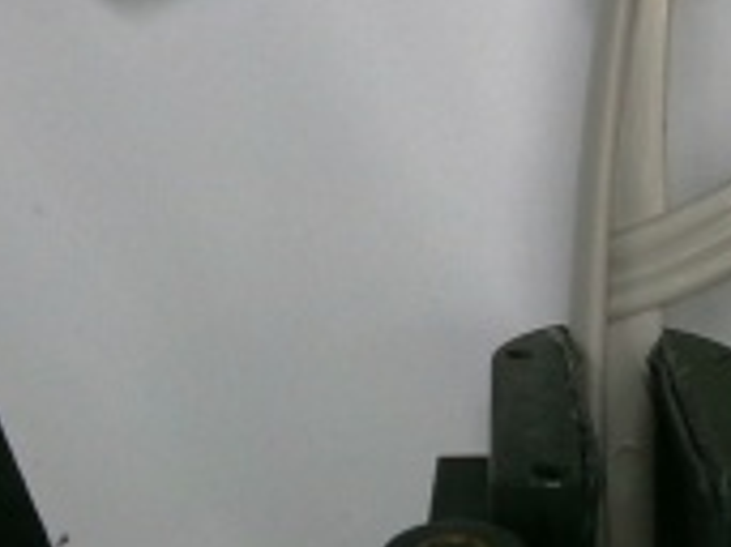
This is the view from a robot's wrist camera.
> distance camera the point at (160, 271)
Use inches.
about 5.0 inches
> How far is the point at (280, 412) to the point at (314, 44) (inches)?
about 1.9 inches
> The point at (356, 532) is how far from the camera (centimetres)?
about 11.3 centimetres
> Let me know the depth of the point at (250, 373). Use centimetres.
about 12.1 centimetres
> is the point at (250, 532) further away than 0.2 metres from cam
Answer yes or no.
no
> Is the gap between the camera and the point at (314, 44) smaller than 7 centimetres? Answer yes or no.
no
